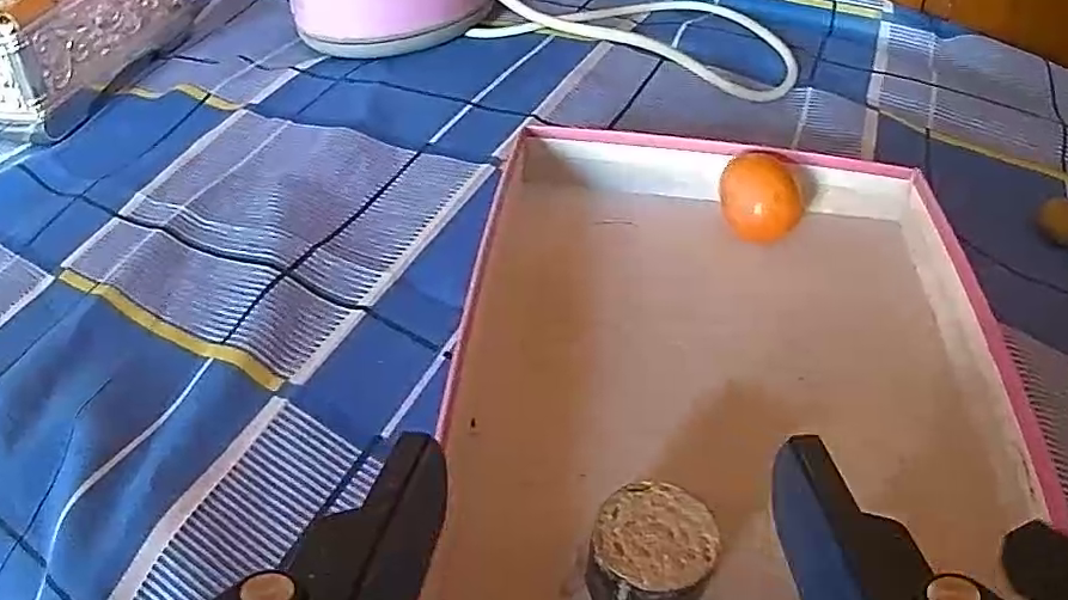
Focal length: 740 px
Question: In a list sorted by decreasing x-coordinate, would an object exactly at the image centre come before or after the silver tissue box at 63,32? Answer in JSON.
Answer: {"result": "before"}

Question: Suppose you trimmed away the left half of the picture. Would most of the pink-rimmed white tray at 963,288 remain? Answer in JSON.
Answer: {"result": "yes"}

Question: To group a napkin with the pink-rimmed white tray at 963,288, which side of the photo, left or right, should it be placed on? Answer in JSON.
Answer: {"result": "right"}

